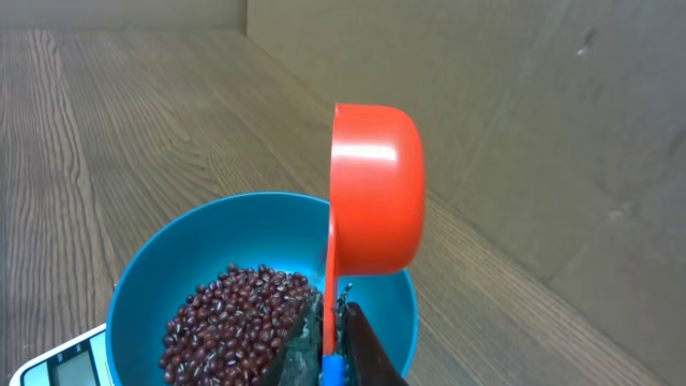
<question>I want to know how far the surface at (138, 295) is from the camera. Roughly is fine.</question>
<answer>20 cm</answer>
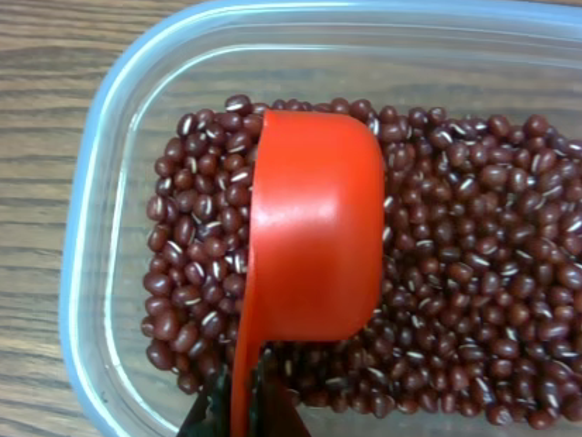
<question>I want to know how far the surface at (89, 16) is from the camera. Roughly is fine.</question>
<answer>19 cm</answer>
